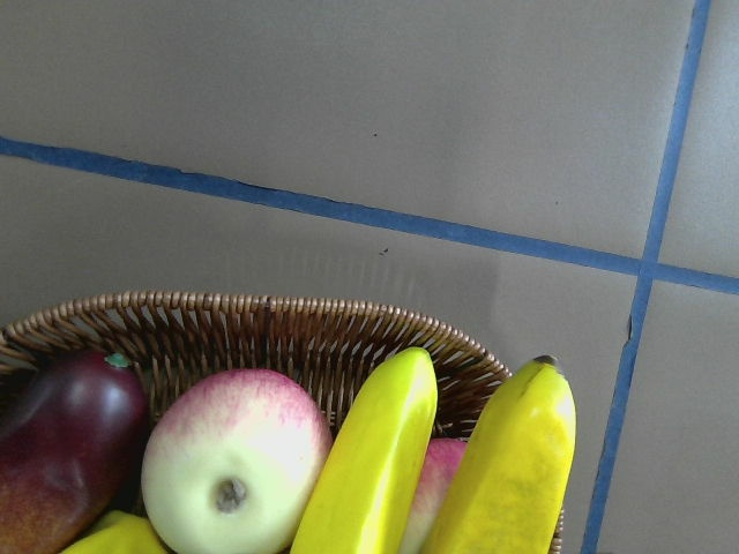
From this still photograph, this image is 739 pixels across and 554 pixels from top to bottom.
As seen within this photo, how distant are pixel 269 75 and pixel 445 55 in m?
0.09

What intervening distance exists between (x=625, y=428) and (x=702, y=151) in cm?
17.3

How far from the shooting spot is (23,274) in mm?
262

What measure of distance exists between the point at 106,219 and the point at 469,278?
0.19 meters

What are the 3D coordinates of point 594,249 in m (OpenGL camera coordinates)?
(0.130, 0.015, -0.311)

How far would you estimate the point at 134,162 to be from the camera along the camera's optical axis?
0.27 meters

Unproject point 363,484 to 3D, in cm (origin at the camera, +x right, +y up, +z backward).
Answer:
(-0.3, -8.1, -20.7)

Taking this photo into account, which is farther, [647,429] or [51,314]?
[647,429]

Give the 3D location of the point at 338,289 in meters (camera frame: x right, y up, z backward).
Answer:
(-0.017, -0.007, -0.288)

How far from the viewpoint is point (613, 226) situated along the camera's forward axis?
0.31 m

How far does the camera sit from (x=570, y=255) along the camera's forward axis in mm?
309

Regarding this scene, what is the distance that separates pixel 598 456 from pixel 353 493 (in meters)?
0.19

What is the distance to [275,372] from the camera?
0.839ft

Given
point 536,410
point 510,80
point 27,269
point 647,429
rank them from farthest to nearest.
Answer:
point 647,429 > point 510,80 > point 27,269 > point 536,410

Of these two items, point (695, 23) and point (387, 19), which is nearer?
point (387, 19)

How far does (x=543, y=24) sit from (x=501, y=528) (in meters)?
0.26

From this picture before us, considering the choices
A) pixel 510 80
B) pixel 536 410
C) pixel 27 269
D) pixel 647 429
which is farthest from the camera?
pixel 647 429

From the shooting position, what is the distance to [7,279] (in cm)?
26.1

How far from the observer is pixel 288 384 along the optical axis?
9.56 inches

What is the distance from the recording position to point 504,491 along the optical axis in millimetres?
197

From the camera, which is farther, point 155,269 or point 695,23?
point 695,23

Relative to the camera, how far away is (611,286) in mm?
315

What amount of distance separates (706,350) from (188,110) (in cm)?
33.1
